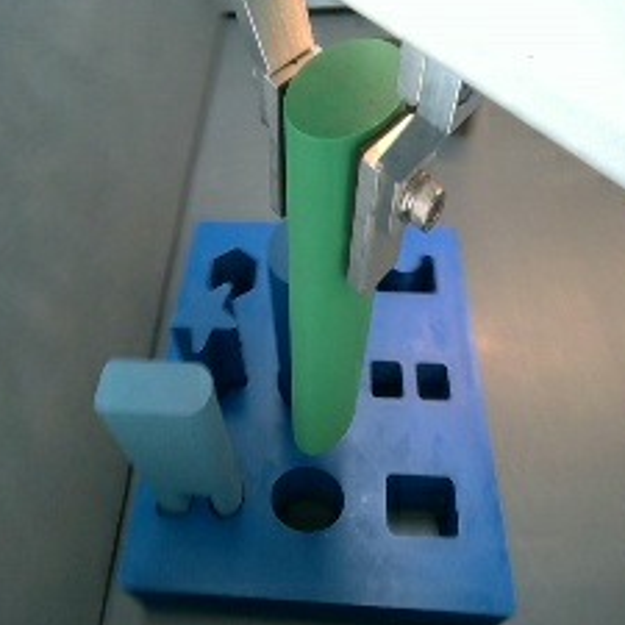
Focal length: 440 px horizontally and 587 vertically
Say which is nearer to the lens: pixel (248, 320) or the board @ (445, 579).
The board @ (445, 579).

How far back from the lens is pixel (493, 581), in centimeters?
Around 24.8 cm.

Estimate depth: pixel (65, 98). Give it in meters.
Around 0.387 m.

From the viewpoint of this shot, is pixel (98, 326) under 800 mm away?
Yes.

